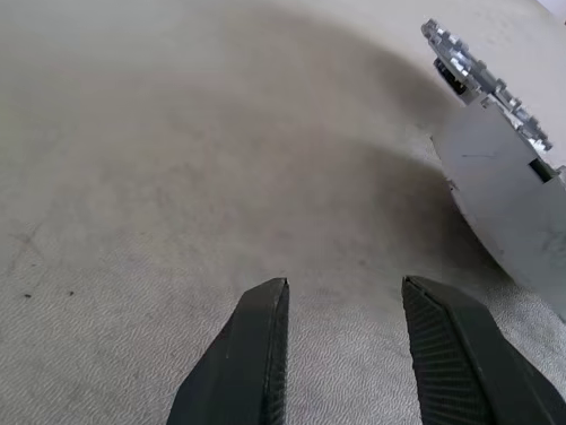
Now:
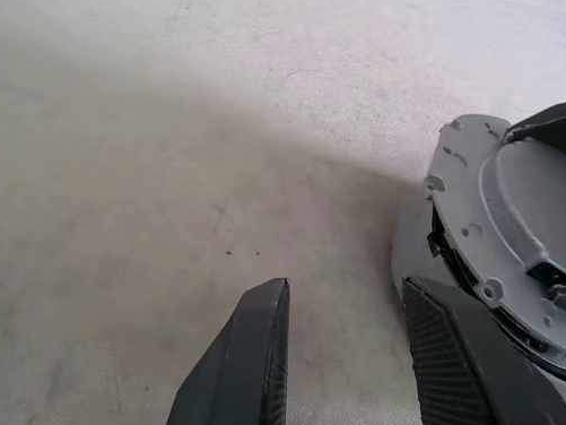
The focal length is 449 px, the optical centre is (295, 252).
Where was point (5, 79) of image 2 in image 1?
out of view
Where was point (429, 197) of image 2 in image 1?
moved
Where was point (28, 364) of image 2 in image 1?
out of view
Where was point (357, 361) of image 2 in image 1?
hidden
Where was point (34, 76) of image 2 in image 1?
out of view
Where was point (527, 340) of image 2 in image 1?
hidden
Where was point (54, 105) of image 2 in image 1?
out of view
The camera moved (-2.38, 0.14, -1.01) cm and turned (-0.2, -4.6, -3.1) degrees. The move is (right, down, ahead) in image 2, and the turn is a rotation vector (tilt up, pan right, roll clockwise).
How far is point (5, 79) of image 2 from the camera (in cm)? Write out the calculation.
In image 1: out of view, so can't triangulate
Estimated depth ≈ 13.6 cm
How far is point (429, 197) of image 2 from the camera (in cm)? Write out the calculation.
In image 1: it moved, so can't triangulate
Estimated depth ≈ 13.3 cm
